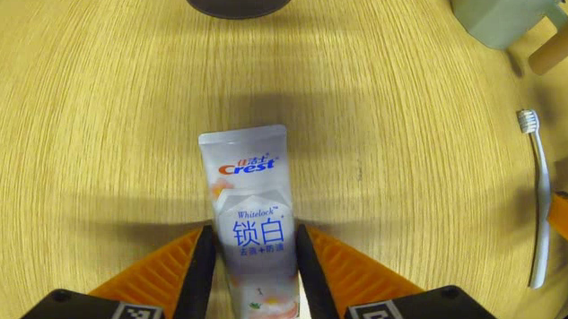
[request] whether pixel (372,61) is farther from the viewer than the toothpaste at (255,235)
Return JSON.
[reply] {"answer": true}
[request] Is the distance from the camera to pixel (71,176) smaller than the distance from the camera to pixel (157,311)? Return JSON.
[reply] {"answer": false}
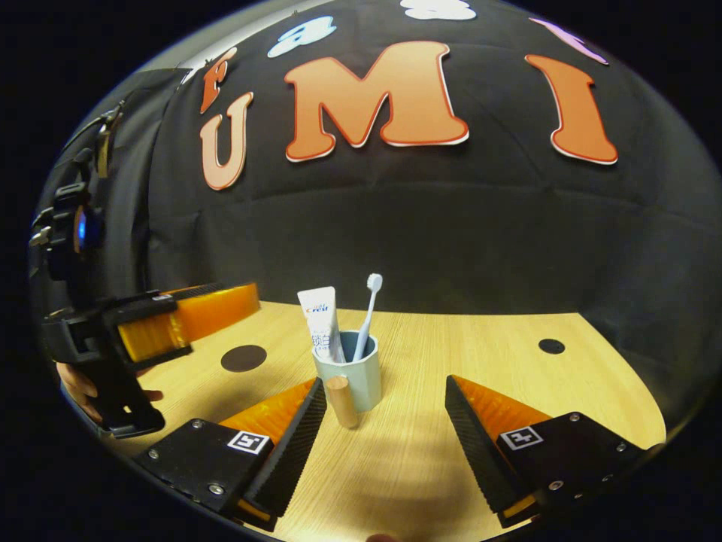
[request] whether the wooden handle at (342,402) is farther from the viewer than the white toothpaste tube at (322,322)
Return JSON.
[reply] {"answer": false}
[request] Is the distance from the camera to the wooden desktop at (416,452) smaller than the distance from the camera to pixel (493,325)? Return JSON.
[reply] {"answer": true}
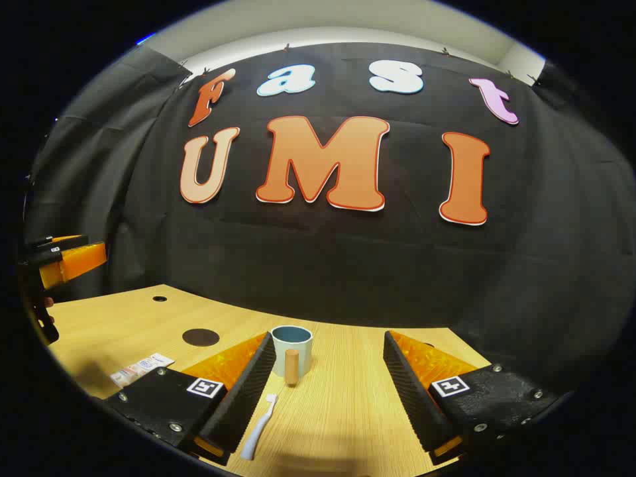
[request] whether pixel (179,338) is farther from the viewer than pixel (211,212)
Return JSON.
[reply] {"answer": false}
[request] Is the distance from the camera to pixel (175,272) smaller than the distance from the camera to pixel (305,350)? Return JSON.
[reply] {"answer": false}
